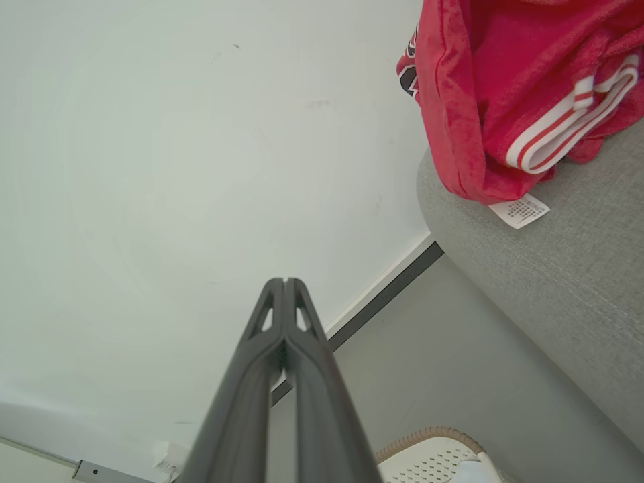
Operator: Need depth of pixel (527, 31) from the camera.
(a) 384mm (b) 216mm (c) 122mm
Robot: b
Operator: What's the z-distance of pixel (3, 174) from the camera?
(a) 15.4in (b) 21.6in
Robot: b
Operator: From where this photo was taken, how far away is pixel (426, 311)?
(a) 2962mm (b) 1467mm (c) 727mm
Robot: c
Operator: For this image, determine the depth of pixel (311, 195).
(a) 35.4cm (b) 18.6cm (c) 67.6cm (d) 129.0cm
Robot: c
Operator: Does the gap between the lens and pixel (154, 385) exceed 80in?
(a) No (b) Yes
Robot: a
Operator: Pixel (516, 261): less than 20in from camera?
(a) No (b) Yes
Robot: b
